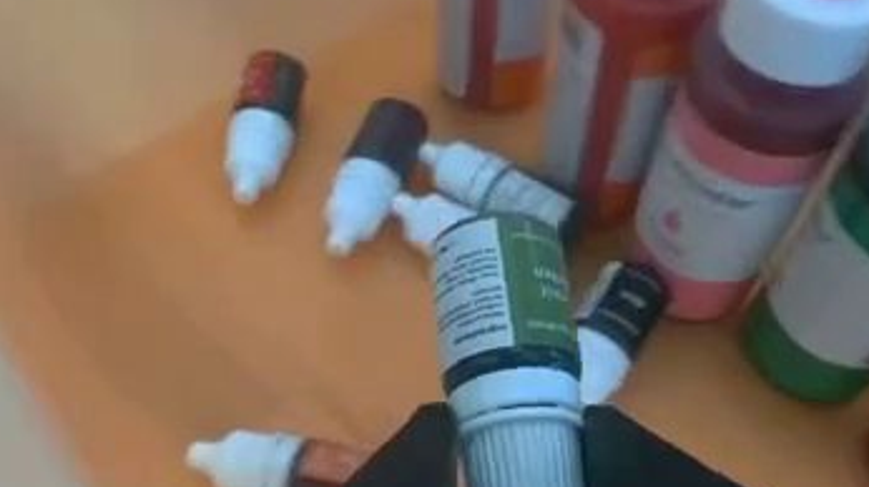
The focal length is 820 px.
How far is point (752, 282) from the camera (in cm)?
20.0
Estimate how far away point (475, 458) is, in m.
0.101
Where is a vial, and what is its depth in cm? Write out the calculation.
Pixel: (262, 136)
Edges: (232, 120), (295, 137)
Span in pixels = √((295 − 232)² + (137 − 120)²) = 65 px
Actual span ≈ 1.8 cm
Distance from the camera = focal length × actual span / span in pixels = 820 × 1.8 / 65 = 22.7 cm
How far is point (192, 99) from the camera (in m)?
0.257
